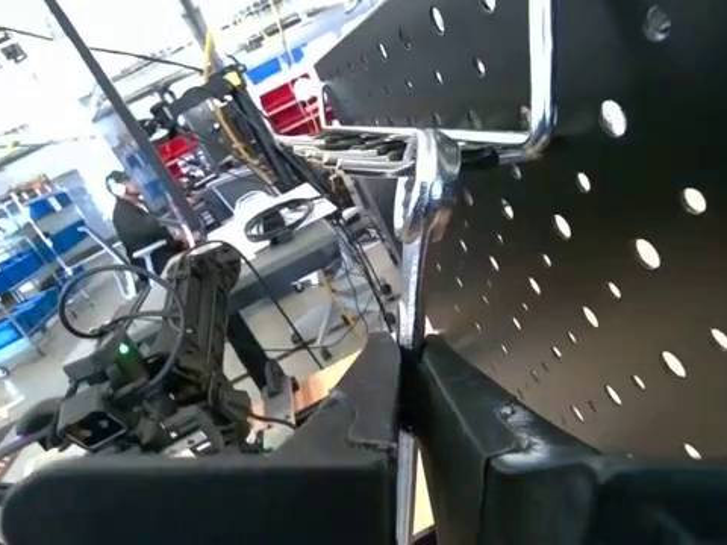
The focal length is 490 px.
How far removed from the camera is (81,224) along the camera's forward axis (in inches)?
188.38

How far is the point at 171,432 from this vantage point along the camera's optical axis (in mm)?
486

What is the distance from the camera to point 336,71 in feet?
0.903

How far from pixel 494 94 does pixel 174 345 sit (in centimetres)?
53.0

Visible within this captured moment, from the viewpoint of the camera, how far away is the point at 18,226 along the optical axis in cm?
450.1

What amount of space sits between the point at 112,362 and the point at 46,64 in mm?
5183

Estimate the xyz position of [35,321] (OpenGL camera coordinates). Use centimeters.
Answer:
(-304.6, -45.7, -451.3)

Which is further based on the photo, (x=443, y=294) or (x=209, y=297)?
(x=209, y=297)

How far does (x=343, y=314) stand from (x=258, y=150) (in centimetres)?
149.7

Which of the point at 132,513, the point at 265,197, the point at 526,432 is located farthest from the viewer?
the point at 265,197

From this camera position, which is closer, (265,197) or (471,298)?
(471,298)

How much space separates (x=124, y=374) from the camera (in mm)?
495

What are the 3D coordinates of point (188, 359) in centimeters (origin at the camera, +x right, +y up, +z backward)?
(-20.9, -10.4, -58.5)

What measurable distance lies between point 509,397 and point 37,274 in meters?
5.458

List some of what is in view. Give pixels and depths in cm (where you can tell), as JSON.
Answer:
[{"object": "silver wrench", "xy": [424, 214], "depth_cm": 9.4}, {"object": "silver hook", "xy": [538, 91]}]

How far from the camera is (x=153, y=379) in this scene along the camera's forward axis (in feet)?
1.708

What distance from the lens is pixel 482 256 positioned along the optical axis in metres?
0.206

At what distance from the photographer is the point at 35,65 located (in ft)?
14.498
